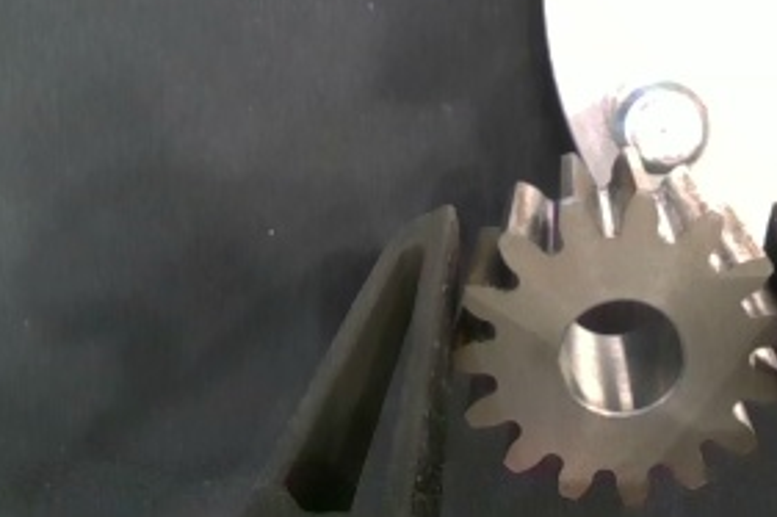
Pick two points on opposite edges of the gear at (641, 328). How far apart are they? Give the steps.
Actual span ≈ 3.7 cm
Endpoints: (466, 307), (770, 345)
Apparent span = √((770 - 466)² + (345 - 307)²) = 306 px
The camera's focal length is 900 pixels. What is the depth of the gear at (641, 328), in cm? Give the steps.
Distance = focal length × actual span / apparent span = 900 × 3.7 / 306 = 10.9 cm
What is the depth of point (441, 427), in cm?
9.2
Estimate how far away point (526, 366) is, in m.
0.110
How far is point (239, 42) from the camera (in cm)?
16.9
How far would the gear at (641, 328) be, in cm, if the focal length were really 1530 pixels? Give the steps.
Distance = focal length × actual span / apparent span = 1530 × 3.7 / 306 = 18.5 cm
